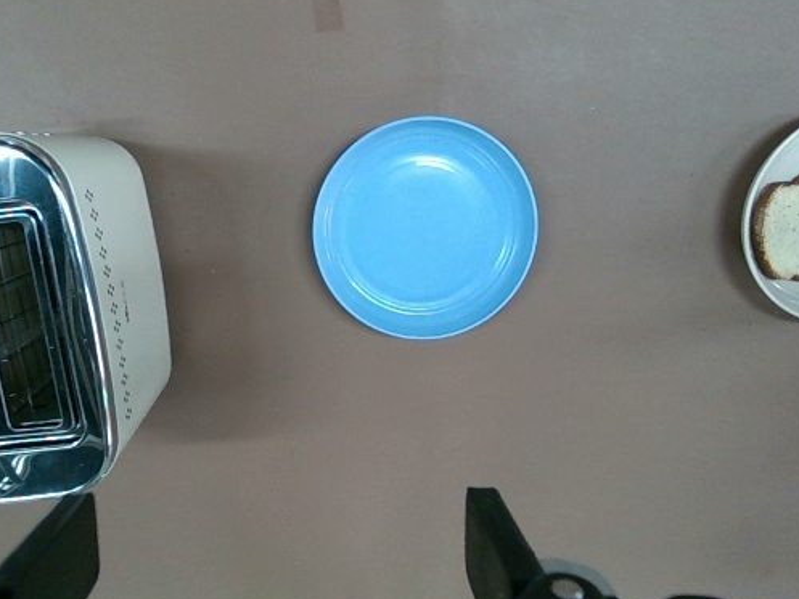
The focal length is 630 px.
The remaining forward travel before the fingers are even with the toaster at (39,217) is 0.228 m.
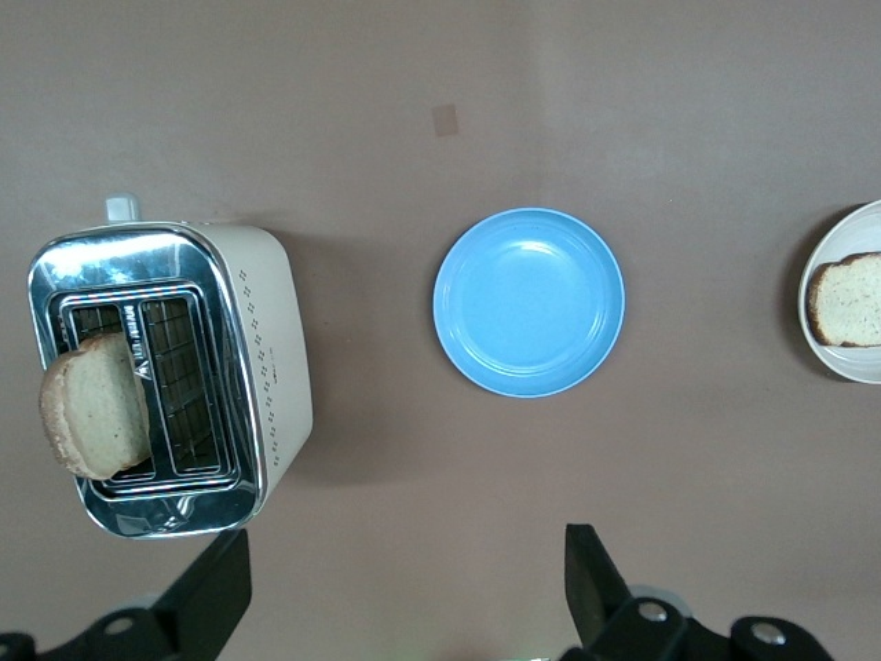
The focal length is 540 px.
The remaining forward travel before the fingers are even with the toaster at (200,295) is 0.232 m.
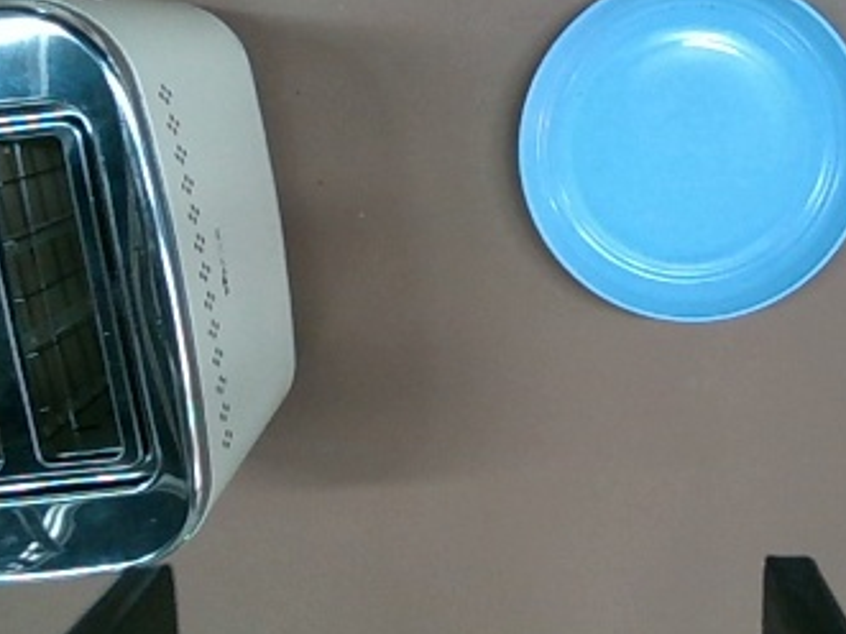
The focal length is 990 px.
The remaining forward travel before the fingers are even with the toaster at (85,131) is 0.232 m.
